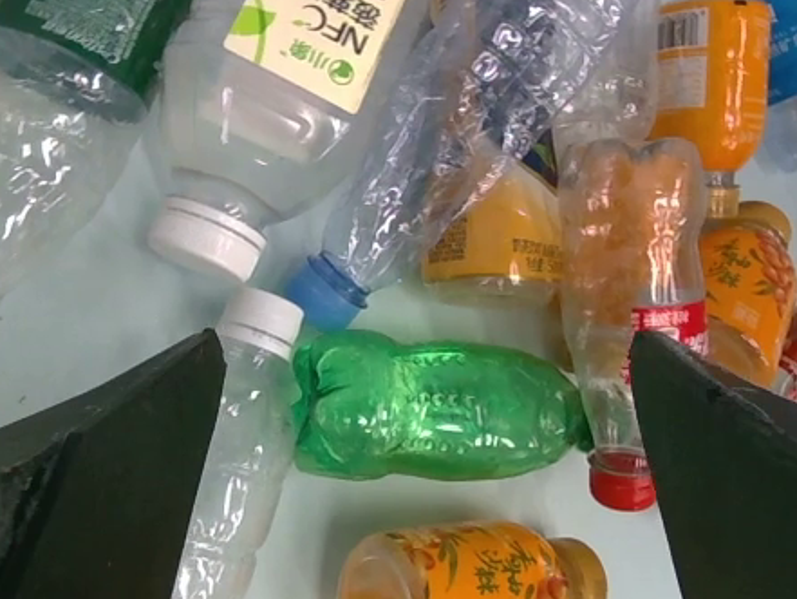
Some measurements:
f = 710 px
Is the list [the crushed red-capped bottle at column 631, row 196, the crushed green bottle at column 431, row 411] already sorted by image x from largest to smallest, with x growing rightward?
yes
If the camera photo were rotated 180 degrees, which side of the crushed green bottle at column 431, row 411 would the crushed red-capped bottle at column 631, row 196 appear on: right or left?
left
Reading the picture as a north-up map, is the crushed green bottle at column 431, row 411 further north than the blue-labelled bottle at column 526, row 28?
no
Would tapping the blue-labelled bottle at column 526, row 28 from the left move it closer to the middle of the image?
no
After a quarter turn to the right, which edge would the blue-labelled bottle at column 526, row 28 be closer to, the bottom or top?
bottom
Once the picture is rotated 180 degrees, which would have the larger top-origin y pixel value, the blue-labelled bottle at column 526, row 28 or the crushed green bottle at column 431, row 411?
the blue-labelled bottle
